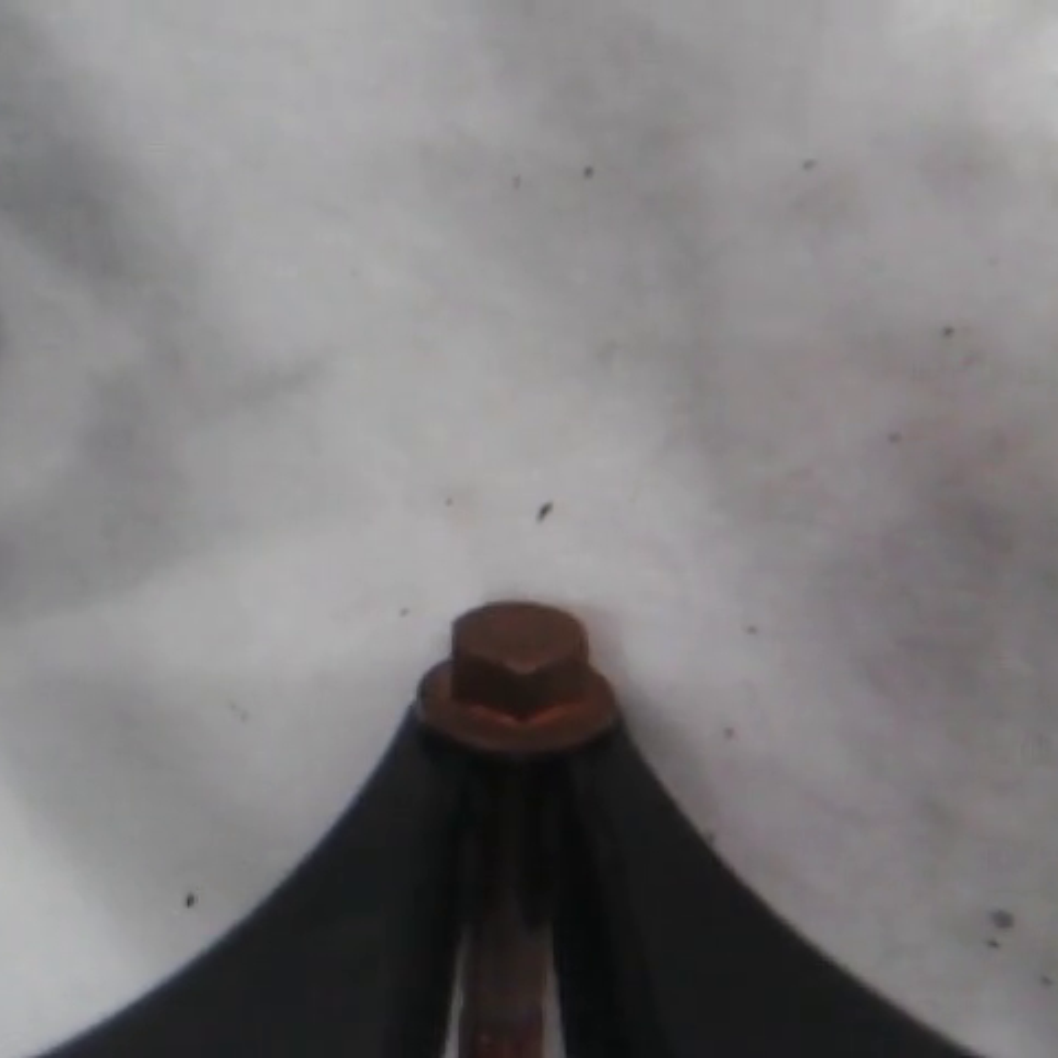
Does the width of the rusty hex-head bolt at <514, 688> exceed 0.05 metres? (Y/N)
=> N
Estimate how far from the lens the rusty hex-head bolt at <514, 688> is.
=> approximately 103 millimetres
